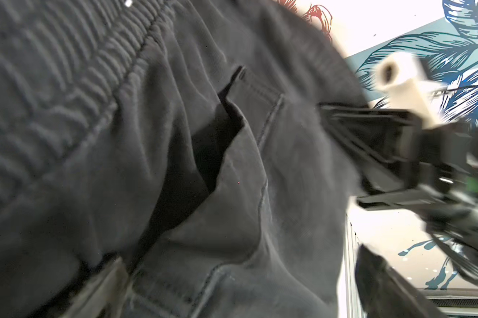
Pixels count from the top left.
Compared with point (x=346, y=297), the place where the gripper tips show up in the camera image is higher.
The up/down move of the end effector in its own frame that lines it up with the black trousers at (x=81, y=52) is 7.3 cm up.
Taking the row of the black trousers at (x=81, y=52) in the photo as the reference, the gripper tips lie below it.
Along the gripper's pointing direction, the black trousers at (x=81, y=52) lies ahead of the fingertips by 1.3 cm.
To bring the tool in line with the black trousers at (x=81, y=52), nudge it left.
